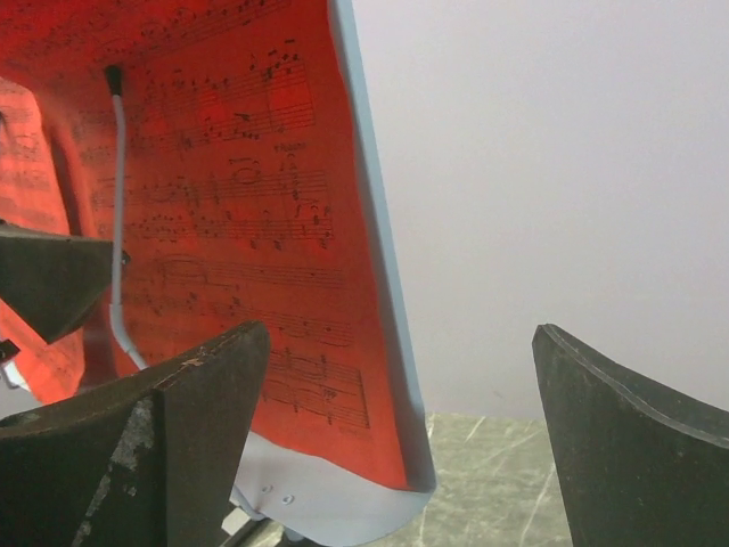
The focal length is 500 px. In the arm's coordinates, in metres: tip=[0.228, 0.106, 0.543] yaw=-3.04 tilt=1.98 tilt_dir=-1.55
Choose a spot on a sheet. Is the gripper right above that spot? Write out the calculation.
Sheet: pixel (247, 250)
Spot straight below the gripper: (433, 486)
Offset right in the picture ≈ -0.059 m
Offset up in the picture ≈ 0.053 m
Picture right, in the arm's axes = (cos(yaw), sin(yaw)) = (cos(-3.04), sin(-3.04)) = (-0.995, -0.101)
Picture up, in the arm's axes = (-sin(yaw), cos(yaw)) = (0.101, -0.995)
Move = offset right · picture right + offset up · picture up = -0.059 · (-0.995, -0.101) + 0.053 · (0.101, -0.995) = (0.064, -0.047) m
Goal = tip + move = (0.228, 0.106) + (0.064, -0.047) = (0.292, 0.059) m
Distance to move = √(0.064² + (-0.047)²) = 0.079 m
Lined up (within 0.02 m)? 0.079 ≥ 0.02, so no
